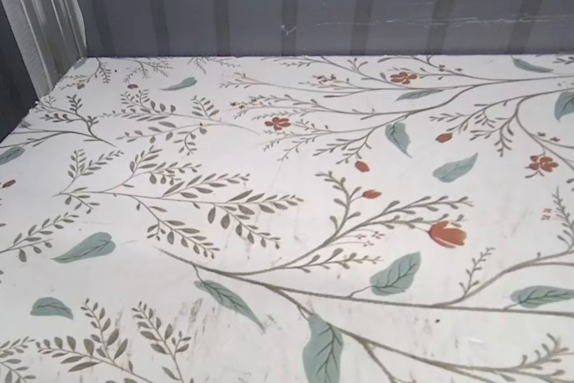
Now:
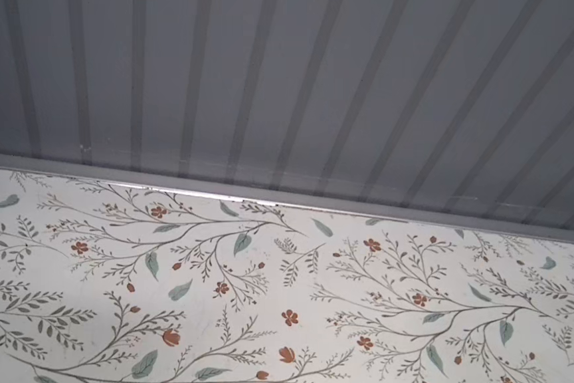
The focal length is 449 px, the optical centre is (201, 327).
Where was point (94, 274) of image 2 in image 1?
[299, 151]
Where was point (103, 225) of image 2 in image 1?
[313, 97]
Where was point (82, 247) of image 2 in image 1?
[281, 123]
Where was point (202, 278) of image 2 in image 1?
[497, 151]
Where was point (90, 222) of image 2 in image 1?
[293, 95]
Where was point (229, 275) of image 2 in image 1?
[554, 146]
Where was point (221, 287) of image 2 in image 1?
[541, 163]
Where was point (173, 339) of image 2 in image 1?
[452, 237]
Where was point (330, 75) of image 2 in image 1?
out of view
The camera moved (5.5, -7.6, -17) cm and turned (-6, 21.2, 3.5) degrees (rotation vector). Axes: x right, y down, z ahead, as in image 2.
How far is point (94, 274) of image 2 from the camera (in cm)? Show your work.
Match in image 1: (299, 151)
Lens distortion: small, but non-square pixels can throw off triangulation
Depth ≈ 42.0 cm
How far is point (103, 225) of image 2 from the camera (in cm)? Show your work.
Match in image 1: (313, 97)
Lens distortion: small, but non-square pixels can throw off triangulation
Depth ≈ 45.5 cm
